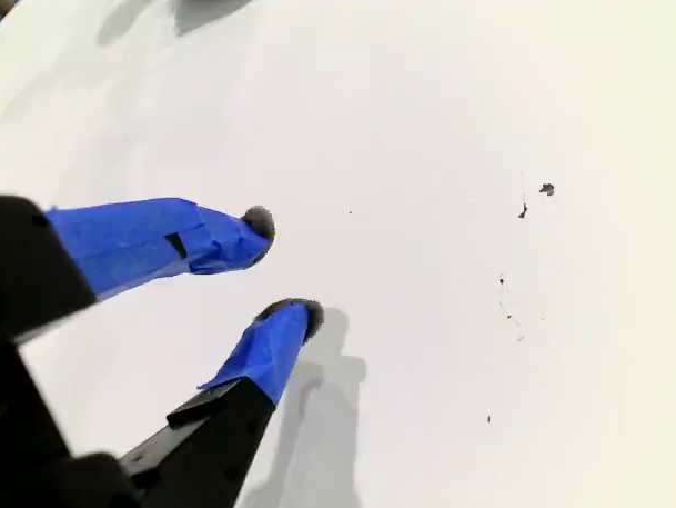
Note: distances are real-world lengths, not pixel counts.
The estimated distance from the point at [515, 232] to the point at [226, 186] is 127 mm.
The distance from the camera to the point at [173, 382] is 194 mm.
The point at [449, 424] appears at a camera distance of 132 mm.
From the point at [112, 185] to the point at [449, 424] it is 220 mm.
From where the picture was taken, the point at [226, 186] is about 218 mm away.
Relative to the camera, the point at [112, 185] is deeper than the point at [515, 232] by 129 mm.
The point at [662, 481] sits 103 mm from the camera.
